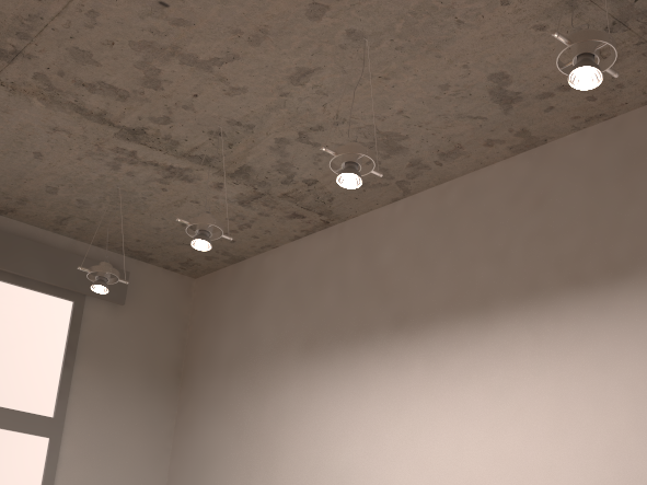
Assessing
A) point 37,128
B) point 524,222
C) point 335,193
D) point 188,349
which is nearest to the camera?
point 524,222

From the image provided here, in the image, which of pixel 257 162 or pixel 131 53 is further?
pixel 257 162

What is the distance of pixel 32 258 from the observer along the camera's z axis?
15.4 ft

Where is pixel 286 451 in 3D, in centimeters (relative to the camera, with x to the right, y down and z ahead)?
(-16, 91, 414)

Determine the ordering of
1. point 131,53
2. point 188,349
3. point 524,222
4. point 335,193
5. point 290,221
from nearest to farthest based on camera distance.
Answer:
point 131,53 < point 524,222 < point 335,193 < point 290,221 < point 188,349

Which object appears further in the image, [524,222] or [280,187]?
[280,187]

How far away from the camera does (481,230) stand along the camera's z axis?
11.8 ft

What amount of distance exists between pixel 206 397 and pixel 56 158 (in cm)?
146

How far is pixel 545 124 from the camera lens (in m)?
3.34

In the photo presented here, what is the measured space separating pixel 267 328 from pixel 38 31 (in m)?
1.87

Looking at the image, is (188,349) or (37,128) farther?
(188,349)

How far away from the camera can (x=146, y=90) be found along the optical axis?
11.2 ft

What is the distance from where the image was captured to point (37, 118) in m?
3.72

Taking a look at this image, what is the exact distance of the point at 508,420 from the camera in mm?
3181

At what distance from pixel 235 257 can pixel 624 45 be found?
2.51 m

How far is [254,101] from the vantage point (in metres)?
3.41

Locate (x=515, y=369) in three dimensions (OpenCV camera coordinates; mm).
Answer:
(649, 428, 3234)

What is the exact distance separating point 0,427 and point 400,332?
1981 millimetres

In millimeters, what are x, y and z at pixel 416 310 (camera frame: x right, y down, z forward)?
(361, 263, 3739)

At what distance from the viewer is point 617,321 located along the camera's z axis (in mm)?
2961

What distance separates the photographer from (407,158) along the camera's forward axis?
12.1 ft

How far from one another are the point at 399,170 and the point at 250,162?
585 mm

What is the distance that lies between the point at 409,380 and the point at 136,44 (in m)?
1.54
